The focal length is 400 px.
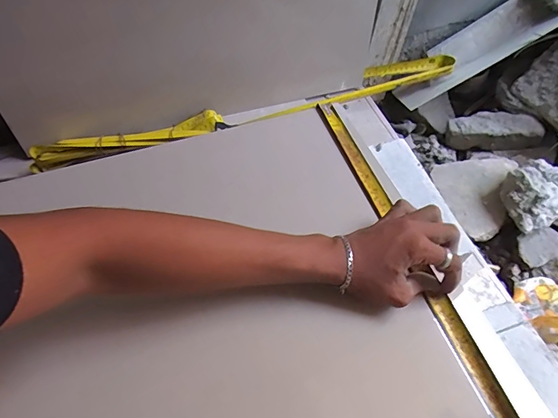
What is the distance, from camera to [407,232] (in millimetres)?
409

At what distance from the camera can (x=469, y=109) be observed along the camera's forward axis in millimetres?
829

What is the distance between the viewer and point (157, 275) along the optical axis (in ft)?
1.067

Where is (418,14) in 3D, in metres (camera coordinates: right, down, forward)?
(0.247, -0.347, 0.721)

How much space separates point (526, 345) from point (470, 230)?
0.279 meters

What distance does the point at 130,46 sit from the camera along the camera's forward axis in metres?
0.735

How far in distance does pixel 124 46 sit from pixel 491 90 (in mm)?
718

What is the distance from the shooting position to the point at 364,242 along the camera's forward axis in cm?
42.5

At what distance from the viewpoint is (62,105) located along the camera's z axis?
765 mm

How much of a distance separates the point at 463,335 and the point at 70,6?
0.662m

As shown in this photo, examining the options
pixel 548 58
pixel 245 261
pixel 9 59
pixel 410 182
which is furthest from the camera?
pixel 548 58

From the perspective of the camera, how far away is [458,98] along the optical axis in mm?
837

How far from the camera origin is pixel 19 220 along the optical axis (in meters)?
0.281

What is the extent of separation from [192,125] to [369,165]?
0.946ft

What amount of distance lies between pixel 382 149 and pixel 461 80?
0.277 m

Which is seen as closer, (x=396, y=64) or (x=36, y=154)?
(x=36, y=154)

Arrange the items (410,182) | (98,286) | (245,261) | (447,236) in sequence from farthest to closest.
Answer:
(410,182), (447,236), (245,261), (98,286)

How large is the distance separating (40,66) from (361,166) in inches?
22.14

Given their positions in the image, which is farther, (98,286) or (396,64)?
(396,64)

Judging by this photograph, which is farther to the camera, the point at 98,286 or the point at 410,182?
the point at 410,182

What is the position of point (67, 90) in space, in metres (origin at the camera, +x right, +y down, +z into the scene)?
(-0.402, -0.225, 0.740)

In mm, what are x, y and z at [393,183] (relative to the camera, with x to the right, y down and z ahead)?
(157, -34, 554)

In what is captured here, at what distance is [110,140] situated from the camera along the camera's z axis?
23.89 inches
